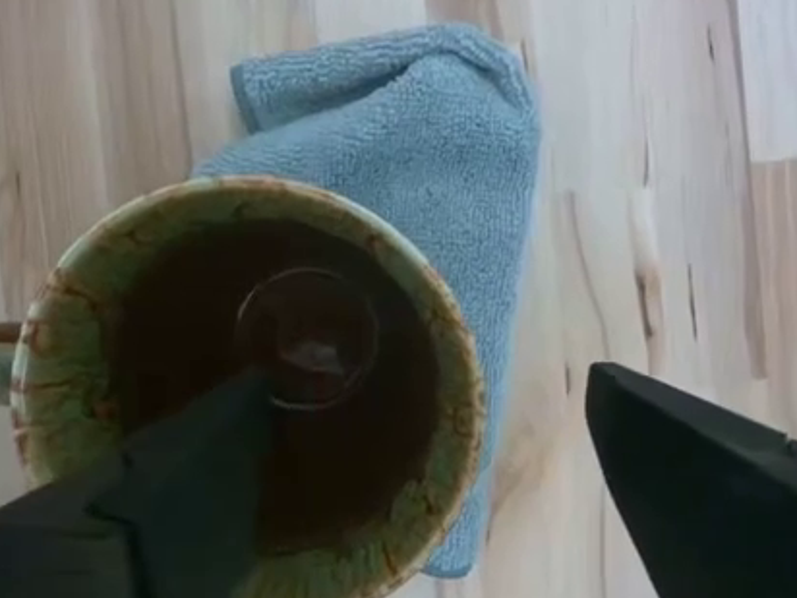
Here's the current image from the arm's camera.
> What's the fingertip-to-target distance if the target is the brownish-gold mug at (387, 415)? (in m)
around 0.097 metres
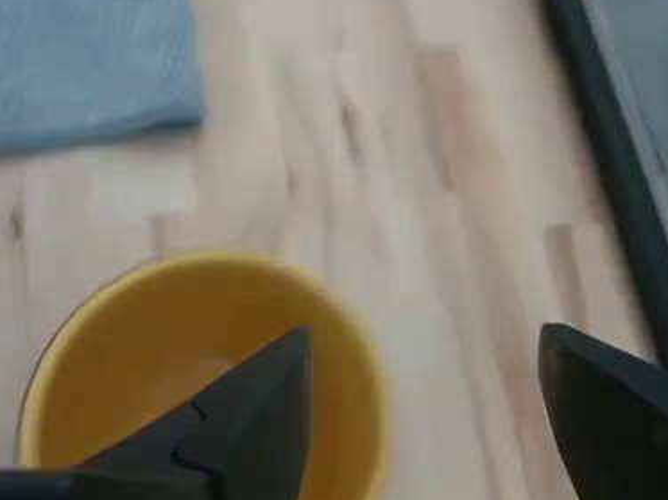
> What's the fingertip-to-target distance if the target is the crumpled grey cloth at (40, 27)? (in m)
around 0.239 metres
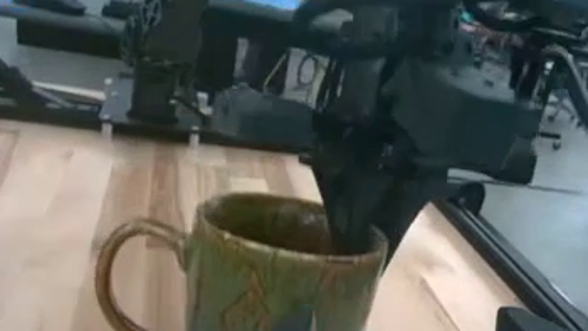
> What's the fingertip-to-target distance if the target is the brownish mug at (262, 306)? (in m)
around 0.154 metres
